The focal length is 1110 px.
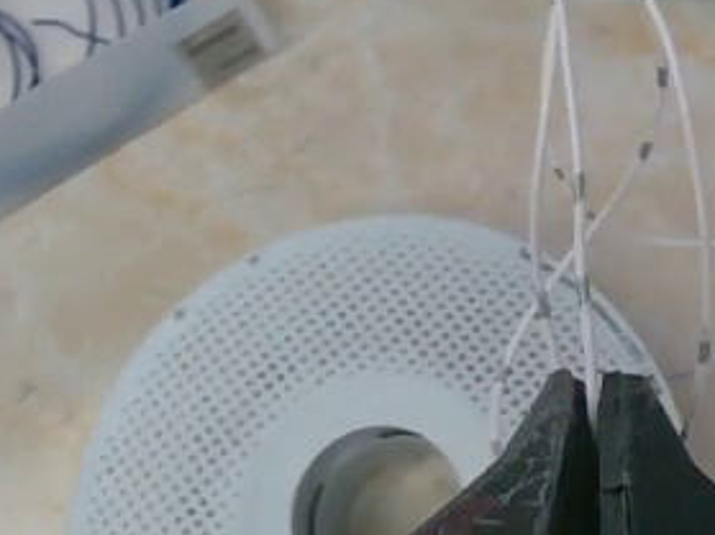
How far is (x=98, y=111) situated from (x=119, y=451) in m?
0.153

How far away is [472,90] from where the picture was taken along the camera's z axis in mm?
469

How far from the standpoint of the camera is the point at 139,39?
45.1cm

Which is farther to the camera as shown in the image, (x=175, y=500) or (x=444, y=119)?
(x=444, y=119)

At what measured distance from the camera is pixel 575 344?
35.7 cm

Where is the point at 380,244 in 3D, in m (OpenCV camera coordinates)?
(0.009, -0.008, 0.386)

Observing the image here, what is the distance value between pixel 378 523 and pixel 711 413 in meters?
0.129

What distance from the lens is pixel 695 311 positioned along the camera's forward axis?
416mm

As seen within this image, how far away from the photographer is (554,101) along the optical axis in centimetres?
45.8

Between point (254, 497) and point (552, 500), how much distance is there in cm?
28.3

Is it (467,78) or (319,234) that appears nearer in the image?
(319,234)

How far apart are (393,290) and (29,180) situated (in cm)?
18.6

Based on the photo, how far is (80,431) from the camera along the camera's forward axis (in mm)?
467

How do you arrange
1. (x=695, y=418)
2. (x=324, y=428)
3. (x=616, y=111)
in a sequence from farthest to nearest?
(x=616, y=111) → (x=695, y=418) → (x=324, y=428)

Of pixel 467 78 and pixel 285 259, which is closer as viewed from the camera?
pixel 285 259

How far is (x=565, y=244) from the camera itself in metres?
0.438

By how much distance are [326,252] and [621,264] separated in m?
0.119

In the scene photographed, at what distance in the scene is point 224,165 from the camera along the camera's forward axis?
48.7 centimetres

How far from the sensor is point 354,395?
372mm

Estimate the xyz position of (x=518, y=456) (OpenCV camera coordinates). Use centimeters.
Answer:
(1.6, 1.9, 11.0)

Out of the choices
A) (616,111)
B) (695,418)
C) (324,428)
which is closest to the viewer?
(324,428)

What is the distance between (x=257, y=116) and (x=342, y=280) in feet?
0.429

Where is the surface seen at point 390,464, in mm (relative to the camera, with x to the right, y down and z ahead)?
(13, 70, 405)
